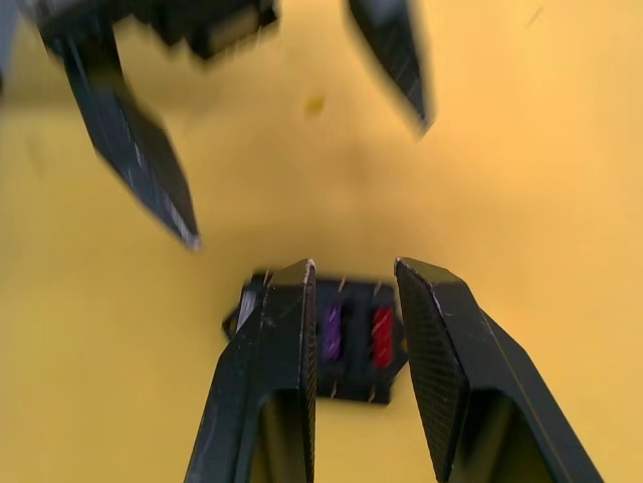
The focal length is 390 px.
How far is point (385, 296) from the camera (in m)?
0.178
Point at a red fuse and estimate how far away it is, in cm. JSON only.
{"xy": [383, 321], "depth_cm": 17.2}
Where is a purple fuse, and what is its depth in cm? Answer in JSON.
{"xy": [334, 321], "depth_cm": 17.3}
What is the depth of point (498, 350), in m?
0.063
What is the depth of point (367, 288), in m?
0.180
